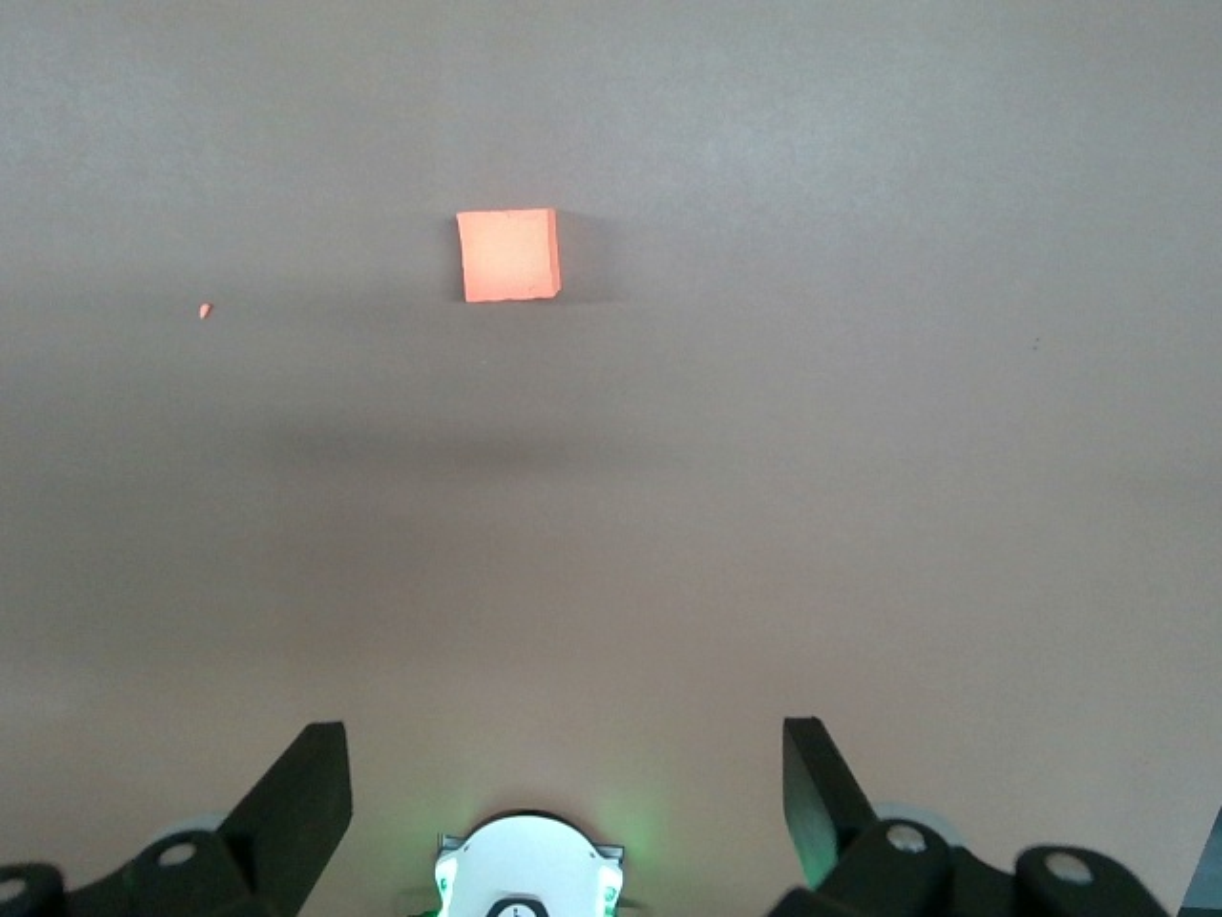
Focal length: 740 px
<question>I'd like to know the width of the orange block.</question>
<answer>6.2cm</answer>
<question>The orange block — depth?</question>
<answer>48.6cm</answer>
